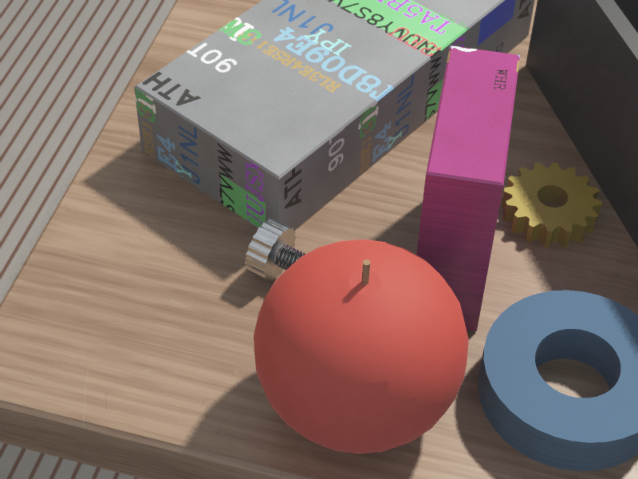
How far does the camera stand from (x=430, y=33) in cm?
56.7

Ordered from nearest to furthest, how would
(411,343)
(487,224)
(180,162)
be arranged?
(411,343) < (487,224) < (180,162)

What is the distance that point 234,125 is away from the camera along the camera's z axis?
524mm

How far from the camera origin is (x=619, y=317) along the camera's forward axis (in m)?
0.485

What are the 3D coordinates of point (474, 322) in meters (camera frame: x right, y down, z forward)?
(0.062, 0.033, 0.499)

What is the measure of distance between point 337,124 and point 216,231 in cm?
6.9

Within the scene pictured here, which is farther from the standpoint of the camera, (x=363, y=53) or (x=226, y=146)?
(x=363, y=53)

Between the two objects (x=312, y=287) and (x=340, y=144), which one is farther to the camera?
(x=340, y=144)

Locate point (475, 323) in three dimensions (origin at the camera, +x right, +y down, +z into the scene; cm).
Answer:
(6.2, 3.3, 49.9)

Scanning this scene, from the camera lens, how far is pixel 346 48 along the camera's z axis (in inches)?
21.99

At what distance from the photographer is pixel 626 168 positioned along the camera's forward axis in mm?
530

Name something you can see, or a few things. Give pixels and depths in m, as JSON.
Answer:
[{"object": "box", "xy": [467, 172], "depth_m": 0.444}]

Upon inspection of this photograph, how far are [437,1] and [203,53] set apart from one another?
11.3 cm

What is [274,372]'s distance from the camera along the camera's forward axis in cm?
43.1

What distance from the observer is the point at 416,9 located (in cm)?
57.8

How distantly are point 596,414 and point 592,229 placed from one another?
0.109 metres

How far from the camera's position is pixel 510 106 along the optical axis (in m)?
0.467

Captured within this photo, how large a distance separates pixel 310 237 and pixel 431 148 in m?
0.100
